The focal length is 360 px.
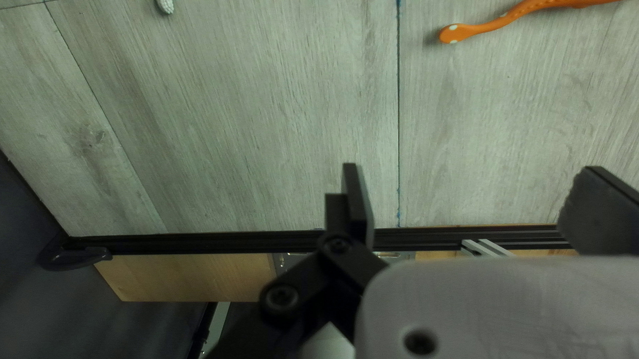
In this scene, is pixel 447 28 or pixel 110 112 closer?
pixel 447 28

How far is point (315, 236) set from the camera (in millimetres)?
459

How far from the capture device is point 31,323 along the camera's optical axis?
474 millimetres

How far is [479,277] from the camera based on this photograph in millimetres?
77

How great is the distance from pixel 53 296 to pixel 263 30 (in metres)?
0.48

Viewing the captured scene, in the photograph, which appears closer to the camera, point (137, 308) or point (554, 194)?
point (554, 194)

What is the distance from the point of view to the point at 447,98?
334mm

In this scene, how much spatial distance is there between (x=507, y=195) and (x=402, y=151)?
13.1cm

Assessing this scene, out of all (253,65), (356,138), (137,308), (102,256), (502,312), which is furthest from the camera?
(137,308)

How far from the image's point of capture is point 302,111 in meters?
0.36

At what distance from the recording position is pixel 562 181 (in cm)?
37.8

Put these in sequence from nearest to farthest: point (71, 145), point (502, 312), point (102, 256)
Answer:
point (502, 312) < point (71, 145) < point (102, 256)

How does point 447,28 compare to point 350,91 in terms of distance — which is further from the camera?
point 350,91

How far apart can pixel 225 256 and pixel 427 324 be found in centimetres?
47.5

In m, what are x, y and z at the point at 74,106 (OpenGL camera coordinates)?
(-0.258, 0.077, -0.382)

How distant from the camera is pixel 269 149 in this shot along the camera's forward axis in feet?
1.28

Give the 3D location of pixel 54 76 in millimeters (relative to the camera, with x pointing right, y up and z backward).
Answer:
(-265, 104, -362)

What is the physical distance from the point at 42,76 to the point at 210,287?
0.35 m

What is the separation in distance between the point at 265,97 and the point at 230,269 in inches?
11.23

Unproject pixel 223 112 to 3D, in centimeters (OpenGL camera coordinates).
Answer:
(-9.5, 6.9, -36.8)

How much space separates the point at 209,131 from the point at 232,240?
160 millimetres

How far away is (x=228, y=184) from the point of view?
42.6 cm

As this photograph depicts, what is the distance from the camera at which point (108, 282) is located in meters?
0.58
